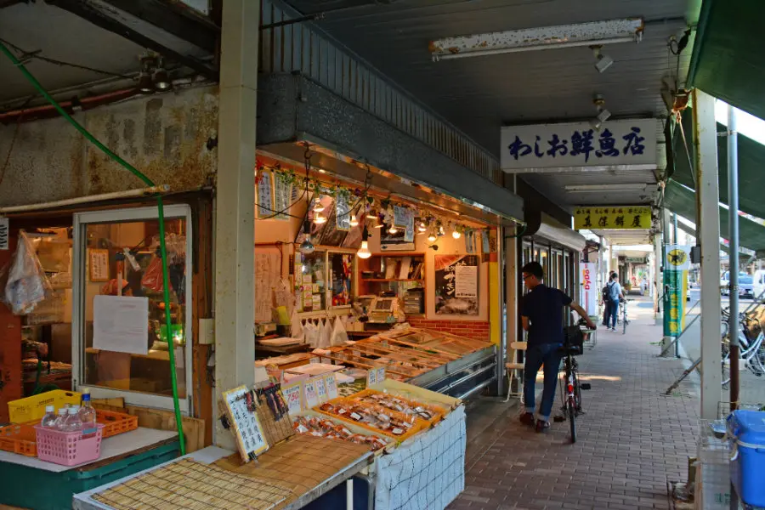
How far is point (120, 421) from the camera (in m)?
4.16
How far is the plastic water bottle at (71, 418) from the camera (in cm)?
356.6
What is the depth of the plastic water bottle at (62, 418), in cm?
358.6
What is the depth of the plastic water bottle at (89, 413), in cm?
369.1
